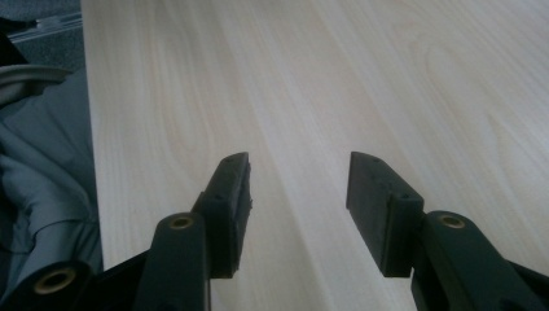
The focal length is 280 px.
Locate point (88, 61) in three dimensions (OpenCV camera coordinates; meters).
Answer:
(-0.145, -0.074, 0.219)

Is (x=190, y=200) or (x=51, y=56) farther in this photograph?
(x=51, y=56)

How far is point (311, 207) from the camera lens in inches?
6.58

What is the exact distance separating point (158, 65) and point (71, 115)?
4.60 inches

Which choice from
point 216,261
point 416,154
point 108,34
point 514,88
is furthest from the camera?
point 108,34

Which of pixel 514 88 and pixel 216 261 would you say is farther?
pixel 514 88

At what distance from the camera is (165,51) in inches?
8.78

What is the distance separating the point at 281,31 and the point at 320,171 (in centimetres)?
12.5

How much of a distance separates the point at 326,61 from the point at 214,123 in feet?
0.322

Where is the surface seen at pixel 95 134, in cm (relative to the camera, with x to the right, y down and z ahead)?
(-12.2, -1.5, 19.2)

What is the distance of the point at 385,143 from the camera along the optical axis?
18.5 cm

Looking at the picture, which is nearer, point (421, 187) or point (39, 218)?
point (421, 187)

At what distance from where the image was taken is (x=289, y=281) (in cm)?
15.0

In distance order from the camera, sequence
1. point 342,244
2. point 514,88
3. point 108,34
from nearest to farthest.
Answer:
point 342,244, point 514,88, point 108,34

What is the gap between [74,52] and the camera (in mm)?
875

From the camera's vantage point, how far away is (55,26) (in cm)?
92.6

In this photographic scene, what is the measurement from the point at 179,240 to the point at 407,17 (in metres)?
0.256

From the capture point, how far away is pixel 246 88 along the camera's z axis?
206 millimetres

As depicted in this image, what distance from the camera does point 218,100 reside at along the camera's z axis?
202mm

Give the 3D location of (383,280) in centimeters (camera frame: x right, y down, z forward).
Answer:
(5.9, 6.7, 15.0)

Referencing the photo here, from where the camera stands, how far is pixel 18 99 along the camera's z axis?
29.9 cm

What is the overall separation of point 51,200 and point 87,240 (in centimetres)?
4.1

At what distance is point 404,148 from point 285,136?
0.078 meters
